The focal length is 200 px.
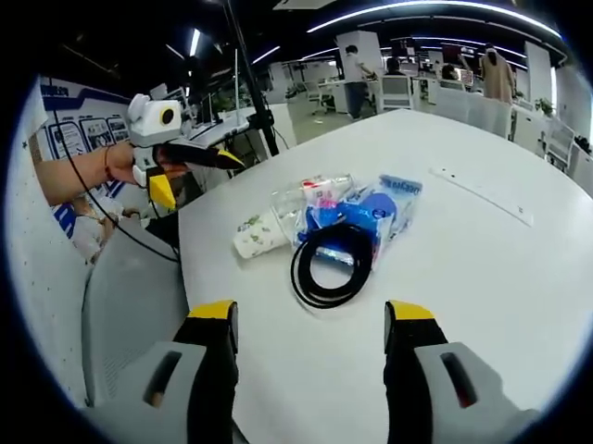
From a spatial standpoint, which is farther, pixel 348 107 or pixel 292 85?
pixel 292 85

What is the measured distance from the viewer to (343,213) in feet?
1.037

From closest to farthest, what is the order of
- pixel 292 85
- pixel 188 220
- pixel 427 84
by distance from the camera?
pixel 188 220 → pixel 427 84 → pixel 292 85

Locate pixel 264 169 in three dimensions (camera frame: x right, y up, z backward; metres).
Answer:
(-0.131, 0.145, -0.590)

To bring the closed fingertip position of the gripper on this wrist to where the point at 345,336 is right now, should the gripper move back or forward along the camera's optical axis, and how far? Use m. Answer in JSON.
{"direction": "forward", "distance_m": 0.068}

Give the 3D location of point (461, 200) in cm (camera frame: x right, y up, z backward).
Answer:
(31.4, 3.2, -30.3)

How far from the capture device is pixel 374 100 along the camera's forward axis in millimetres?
3056

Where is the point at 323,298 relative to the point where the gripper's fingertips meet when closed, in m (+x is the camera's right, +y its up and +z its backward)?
(0.011, -0.053, -0.113)

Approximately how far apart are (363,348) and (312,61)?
5.910 metres

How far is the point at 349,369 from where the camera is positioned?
6.38 inches

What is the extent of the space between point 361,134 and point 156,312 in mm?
779

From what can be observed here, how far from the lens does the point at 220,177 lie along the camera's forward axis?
1736mm

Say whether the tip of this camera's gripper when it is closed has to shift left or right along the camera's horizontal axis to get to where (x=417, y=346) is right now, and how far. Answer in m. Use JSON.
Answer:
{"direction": "right", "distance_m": 0.034}

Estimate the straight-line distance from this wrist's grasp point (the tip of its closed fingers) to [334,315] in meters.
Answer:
0.117

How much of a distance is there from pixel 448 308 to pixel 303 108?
513.2cm

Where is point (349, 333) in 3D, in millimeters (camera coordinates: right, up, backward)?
(51, -139, -197)

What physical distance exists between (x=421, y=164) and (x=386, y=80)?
260.5cm

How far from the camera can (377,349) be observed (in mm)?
172

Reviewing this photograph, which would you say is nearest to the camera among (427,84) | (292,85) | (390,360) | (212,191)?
(390,360)

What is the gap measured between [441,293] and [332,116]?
4.438 metres

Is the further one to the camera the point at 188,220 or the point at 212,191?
the point at 212,191

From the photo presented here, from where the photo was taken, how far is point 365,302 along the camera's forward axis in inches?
8.78

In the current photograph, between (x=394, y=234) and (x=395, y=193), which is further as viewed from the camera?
(x=395, y=193)

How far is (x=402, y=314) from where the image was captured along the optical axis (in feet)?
0.271

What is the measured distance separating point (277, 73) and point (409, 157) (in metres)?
5.545

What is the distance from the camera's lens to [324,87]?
398.8 centimetres

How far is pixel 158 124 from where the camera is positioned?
0.617 ft
